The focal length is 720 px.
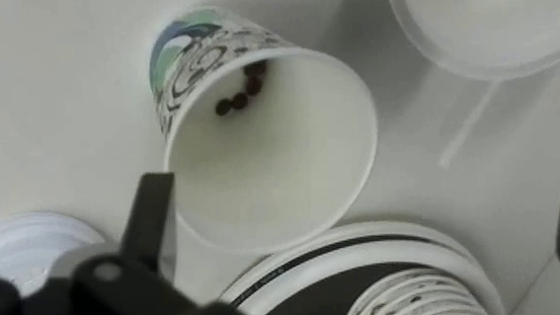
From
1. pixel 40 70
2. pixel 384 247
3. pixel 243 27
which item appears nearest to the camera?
pixel 243 27

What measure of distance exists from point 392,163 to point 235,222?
145mm

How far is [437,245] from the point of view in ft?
1.545

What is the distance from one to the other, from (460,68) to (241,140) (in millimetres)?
119

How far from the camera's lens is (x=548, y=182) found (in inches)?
19.89

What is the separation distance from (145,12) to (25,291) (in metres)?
0.156

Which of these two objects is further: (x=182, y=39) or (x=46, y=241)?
(x=46, y=241)

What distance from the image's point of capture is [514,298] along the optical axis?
0.551 metres

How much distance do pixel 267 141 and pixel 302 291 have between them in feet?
0.367

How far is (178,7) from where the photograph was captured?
353 mm

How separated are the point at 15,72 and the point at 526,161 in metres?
0.328

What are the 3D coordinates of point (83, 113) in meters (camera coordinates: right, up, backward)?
(-0.100, 0.023, -0.362)

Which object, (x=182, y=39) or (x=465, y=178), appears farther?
(x=465, y=178)

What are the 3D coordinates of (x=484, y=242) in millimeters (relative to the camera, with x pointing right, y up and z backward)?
(139, -57, -510)

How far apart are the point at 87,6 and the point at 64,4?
0.011 m

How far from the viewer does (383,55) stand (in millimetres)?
410

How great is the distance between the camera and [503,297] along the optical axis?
1.796 feet

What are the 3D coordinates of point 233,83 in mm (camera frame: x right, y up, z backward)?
(-25, 39, -378)

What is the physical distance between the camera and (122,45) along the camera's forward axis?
0.353 m

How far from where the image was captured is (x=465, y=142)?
0.461 metres

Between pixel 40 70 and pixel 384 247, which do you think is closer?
pixel 40 70

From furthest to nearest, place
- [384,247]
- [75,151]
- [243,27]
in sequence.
[384,247] → [75,151] → [243,27]

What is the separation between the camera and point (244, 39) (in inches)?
11.83
